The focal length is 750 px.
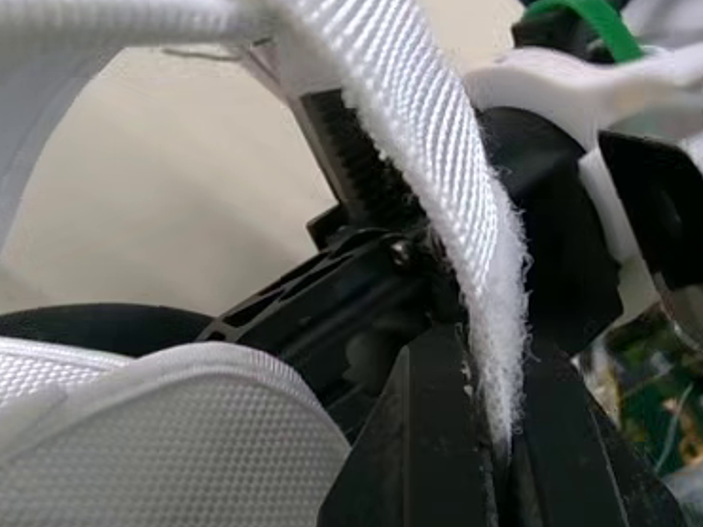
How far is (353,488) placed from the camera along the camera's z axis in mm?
65

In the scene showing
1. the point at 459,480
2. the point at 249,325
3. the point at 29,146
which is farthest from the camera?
the point at 249,325

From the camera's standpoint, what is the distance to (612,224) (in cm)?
12.7

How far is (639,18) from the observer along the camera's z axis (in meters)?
0.160

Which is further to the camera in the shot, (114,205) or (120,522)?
(114,205)

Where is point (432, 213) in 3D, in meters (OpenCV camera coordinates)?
(0.008, -0.005, 0.077)

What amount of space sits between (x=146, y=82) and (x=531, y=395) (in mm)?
210

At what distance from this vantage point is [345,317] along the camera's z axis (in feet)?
0.414

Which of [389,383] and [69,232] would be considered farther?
[69,232]

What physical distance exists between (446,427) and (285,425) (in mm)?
42

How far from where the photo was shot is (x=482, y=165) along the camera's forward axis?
3.28 inches

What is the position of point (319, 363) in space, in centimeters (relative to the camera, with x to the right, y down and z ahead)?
(-0.5, 1.7, 12.6)

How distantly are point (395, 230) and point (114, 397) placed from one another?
0.060m

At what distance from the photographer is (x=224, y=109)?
0.890ft

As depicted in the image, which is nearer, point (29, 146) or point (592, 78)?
point (29, 146)

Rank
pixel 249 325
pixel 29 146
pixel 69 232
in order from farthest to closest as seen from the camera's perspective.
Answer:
pixel 69 232, pixel 249 325, pixel 29 146

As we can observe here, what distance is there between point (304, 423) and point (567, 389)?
0.044 metres

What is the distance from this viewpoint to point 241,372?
0.106 metres

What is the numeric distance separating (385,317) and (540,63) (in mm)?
58

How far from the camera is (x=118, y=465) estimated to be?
0.092 m

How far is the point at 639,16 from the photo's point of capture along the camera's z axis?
0.161m

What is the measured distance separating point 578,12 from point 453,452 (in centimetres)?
11.8

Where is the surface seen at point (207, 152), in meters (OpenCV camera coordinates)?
(-0.047, -0.036, 0.251)
